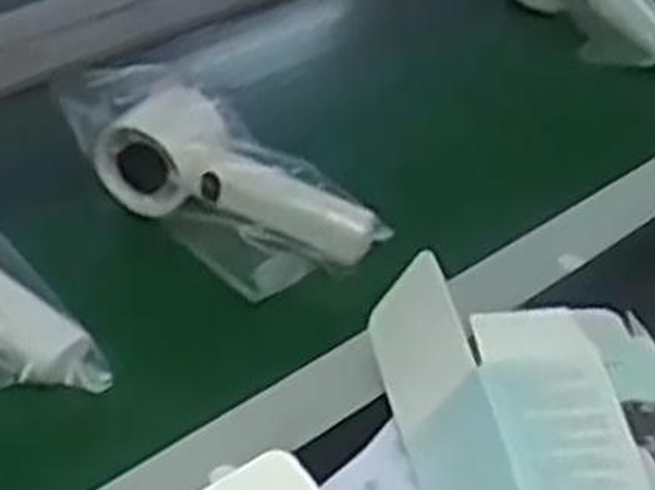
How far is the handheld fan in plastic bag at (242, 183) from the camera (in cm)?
66.1
